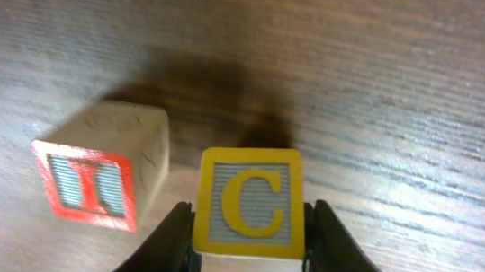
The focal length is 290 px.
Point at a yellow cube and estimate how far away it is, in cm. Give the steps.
Pixel: (249, 215)
Opposite edges: (248, 255), (250, 148)
Size in the image = √((250 − 248)² + (255 − 148)²) = 107 px
True size ≈ 3.0 cm
Distance = focal length × true size / size in the image = 290 × 3.0 / 107 = 8.1 cm
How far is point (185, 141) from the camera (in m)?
0.112
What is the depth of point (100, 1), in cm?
9.2
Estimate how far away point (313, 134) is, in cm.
10.3
